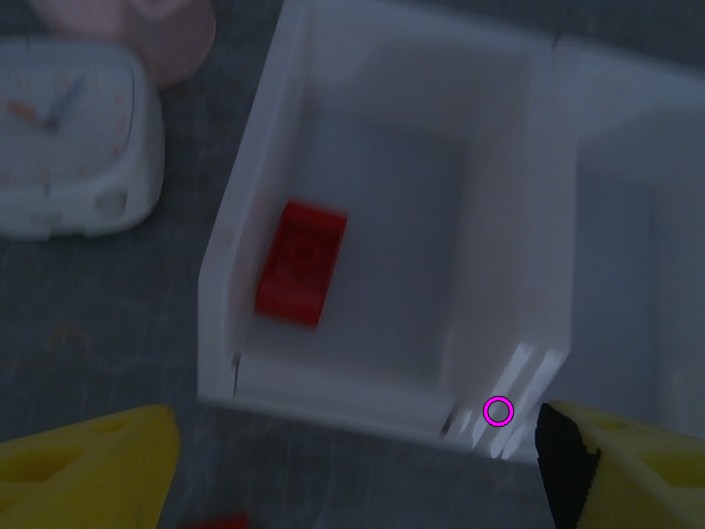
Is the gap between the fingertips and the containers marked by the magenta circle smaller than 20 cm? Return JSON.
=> {"value": true}
